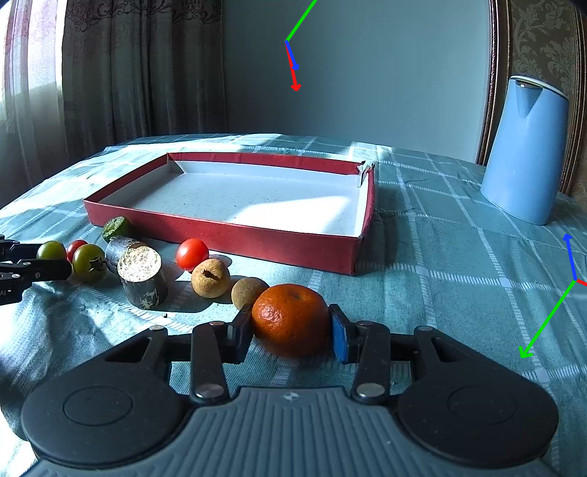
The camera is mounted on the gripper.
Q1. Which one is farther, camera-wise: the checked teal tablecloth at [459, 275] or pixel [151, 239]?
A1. pixel [151, 239]

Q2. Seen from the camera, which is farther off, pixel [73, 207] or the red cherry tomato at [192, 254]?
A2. pixel [73, 207]

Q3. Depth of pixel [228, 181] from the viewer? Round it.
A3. around 15in

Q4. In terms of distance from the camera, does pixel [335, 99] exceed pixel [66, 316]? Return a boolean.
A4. true

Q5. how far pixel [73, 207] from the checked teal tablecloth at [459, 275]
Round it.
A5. around 20in

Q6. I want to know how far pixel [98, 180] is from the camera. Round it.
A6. around 16in

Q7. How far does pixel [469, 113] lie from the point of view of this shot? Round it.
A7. around 30in

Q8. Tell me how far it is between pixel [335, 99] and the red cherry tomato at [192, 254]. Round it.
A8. around 42in

